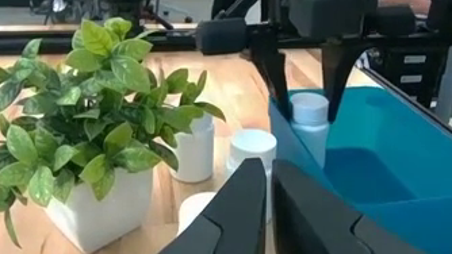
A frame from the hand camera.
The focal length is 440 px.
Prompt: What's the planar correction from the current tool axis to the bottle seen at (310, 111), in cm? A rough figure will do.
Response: To center the bottle seen at (310, 111) on the tool axis, the gripper moves 6 cm to the right and 9 cm down.

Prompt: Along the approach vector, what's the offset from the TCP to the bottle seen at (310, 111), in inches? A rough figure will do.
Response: About 11 in, forward only.

